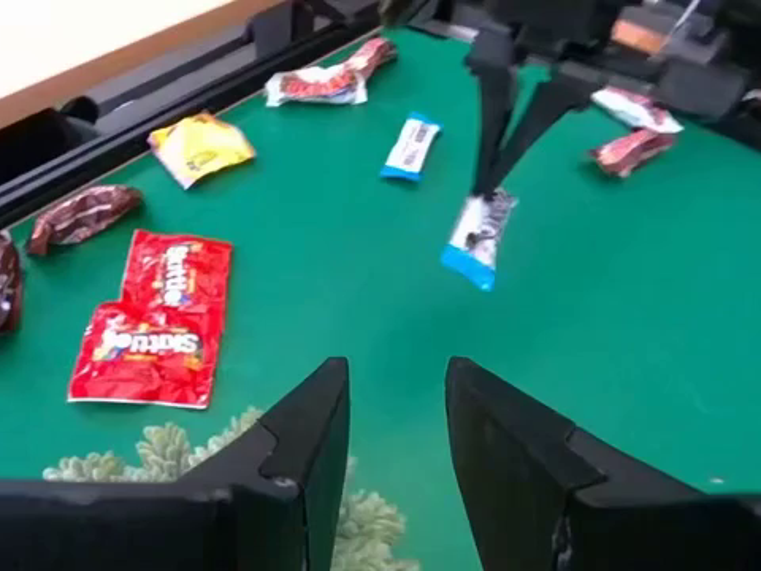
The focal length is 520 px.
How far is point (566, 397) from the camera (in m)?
0.333
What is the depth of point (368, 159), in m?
0.461
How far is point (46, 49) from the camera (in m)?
0.499
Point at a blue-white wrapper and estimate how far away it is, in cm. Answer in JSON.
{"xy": [468, 252], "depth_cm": 28.7}
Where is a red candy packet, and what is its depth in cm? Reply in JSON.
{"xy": [148, 349], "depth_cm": 31.8}
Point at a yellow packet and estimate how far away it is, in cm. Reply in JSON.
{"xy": [200, 145], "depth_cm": 43.6}
